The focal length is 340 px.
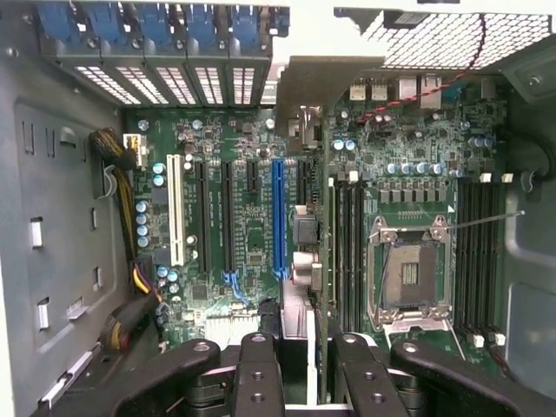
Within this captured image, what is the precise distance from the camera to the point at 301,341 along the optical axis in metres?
0.115

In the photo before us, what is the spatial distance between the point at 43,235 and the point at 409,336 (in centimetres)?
29.1

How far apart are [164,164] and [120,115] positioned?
0.049m

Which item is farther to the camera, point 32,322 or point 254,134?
point 254,134

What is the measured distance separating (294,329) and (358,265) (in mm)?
186

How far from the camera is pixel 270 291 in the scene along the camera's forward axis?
289 mm

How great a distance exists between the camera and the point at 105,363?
194 millimetres

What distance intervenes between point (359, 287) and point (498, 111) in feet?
0.649

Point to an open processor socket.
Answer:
[408, 269]

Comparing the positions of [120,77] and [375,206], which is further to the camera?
[375,206]

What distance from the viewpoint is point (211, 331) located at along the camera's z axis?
0.930 ft

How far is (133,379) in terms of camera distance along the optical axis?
85 mm

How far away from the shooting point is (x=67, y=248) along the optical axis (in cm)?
18.2

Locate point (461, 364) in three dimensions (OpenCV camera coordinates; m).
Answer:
(0.051, 0.042, 0.093)

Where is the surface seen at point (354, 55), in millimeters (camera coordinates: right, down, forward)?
(19, -38, 82)

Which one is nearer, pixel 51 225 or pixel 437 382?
pixel 437 382

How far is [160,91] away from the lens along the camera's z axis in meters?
0.224

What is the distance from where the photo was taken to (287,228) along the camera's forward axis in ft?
0.932

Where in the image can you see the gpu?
(326, 217)
